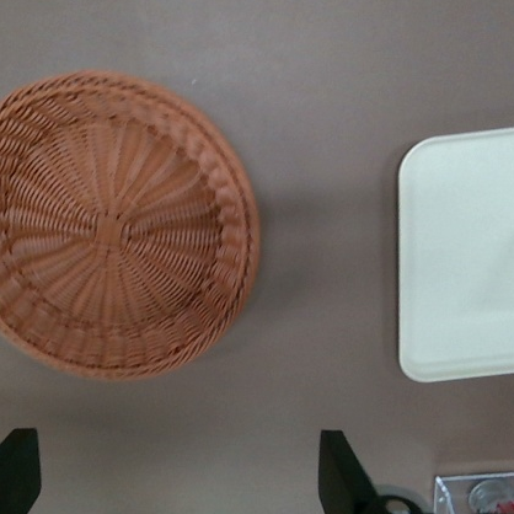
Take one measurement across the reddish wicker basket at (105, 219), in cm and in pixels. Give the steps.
Actual span ≈ 28.8 cm
Edges: (5, 98), (201, 350)
Span in the image = √((201 − 5)² + (350 − 98)²) = 319 px
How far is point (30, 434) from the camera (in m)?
0.14
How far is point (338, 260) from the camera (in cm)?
50.3
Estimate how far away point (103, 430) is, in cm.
58.0
